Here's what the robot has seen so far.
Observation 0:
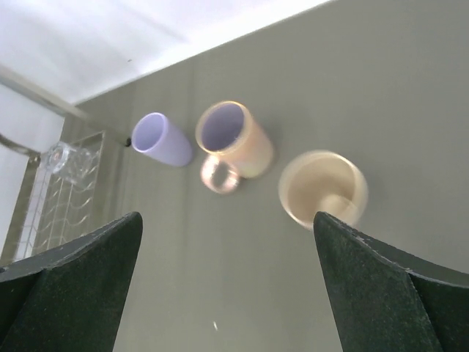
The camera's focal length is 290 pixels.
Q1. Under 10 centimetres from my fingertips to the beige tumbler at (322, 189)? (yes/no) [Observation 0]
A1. no

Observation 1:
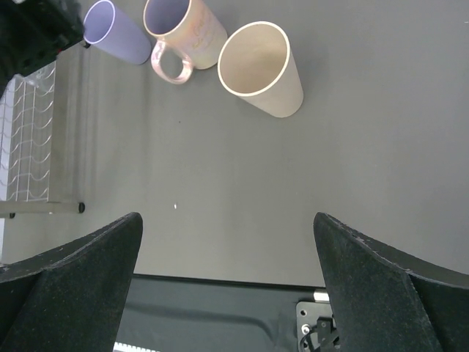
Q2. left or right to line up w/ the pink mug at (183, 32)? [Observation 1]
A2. left

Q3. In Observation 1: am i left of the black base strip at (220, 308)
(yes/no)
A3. no

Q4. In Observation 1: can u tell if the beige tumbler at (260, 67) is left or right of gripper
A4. right

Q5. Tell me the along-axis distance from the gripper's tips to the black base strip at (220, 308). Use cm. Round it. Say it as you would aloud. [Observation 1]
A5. five centimetres

